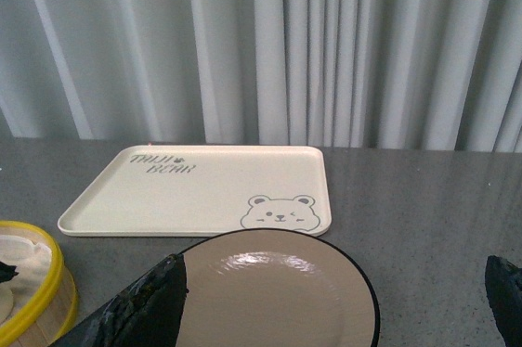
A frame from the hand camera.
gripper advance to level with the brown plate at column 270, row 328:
16.0 cm
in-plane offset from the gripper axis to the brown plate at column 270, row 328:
3.4 cm left, then 22.8 cm down
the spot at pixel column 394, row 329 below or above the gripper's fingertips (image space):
below
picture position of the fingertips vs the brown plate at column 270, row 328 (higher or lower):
higher
